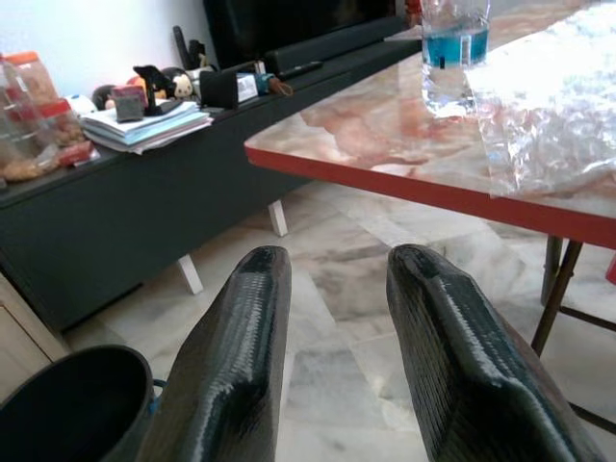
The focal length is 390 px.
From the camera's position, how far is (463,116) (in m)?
0.34

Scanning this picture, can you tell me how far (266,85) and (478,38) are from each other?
0.96 metres

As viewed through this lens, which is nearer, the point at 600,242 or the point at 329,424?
the point at 600,242

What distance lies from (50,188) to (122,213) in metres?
0.17

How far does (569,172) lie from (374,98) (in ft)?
0.89

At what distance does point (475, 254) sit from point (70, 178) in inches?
46.81

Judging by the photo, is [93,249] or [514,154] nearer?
[514,154]

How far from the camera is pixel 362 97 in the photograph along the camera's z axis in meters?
0.46

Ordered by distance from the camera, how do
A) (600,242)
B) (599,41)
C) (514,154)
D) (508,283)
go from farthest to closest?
(508,283), (599,41), (514,154), (600,242)

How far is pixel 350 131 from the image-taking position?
1.233 ft

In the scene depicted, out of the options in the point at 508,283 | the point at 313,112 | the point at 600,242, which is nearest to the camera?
the point at 600,242

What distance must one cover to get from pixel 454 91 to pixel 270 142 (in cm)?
17.7

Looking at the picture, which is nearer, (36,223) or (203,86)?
(36,223)

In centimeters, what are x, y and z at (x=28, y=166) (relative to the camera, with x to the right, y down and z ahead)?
(-63.4, -14.8, 88.0)

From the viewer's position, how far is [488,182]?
247mm

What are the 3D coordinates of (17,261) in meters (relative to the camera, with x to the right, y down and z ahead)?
(-0.642, 0.066, 0.860)

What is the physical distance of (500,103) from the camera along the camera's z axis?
29.0cm

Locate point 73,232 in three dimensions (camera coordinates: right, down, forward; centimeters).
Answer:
(-55.2, 0.3, 91.4)

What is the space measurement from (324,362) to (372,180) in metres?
0.84

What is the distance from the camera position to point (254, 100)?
1171 millimetres

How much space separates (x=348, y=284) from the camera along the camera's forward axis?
1293mm

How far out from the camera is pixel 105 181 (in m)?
0.93

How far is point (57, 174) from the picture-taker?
2.919 feet
